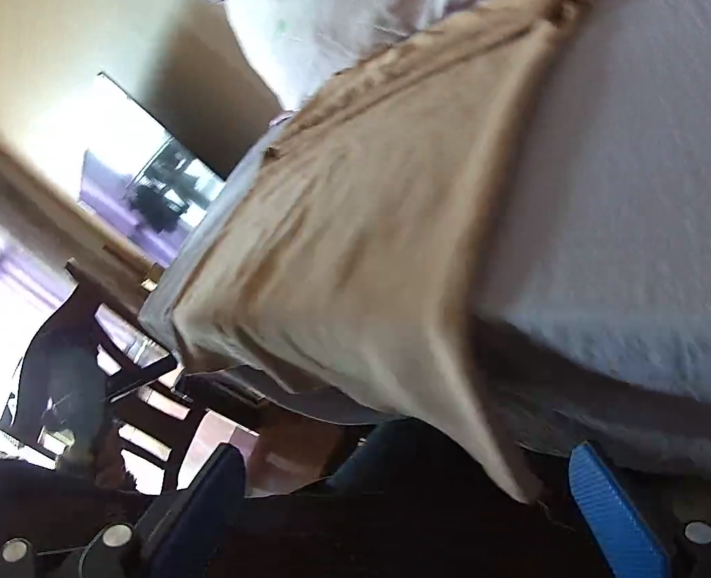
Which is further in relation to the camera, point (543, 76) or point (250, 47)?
point (250, 47)

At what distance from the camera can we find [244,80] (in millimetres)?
930

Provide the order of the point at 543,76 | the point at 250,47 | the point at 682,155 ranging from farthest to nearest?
the point at 250,47
the point at 543,76
the point at 682,155

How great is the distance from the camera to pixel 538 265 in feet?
0.413

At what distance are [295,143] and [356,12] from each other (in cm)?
21.2

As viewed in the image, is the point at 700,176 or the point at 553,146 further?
the point at 553,146

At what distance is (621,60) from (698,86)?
2.06 inches

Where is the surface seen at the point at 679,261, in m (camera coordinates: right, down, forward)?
(0.087, -0.010, 0.089)

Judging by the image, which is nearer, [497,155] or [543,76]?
[497,155]

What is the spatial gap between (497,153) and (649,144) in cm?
6.5

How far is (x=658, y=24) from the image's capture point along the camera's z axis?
0.156 meters

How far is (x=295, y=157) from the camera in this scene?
44.3 centimetres

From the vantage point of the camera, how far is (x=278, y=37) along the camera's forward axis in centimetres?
57.7

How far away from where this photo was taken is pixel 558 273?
0.388 feet

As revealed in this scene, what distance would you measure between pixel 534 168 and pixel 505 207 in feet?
0.074

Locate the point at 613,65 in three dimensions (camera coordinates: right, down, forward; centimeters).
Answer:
(12.3, -11.8, 16.0)

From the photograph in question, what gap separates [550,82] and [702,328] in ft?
0.539

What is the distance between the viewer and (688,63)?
0.416 feet

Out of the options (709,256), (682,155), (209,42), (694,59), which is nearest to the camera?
(709,256)

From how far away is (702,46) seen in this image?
12.5 centimetres

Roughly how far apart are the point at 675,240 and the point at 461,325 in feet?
0.243

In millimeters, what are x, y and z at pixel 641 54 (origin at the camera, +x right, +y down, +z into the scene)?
(136, -124, 150)

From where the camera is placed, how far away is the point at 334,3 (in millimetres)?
480
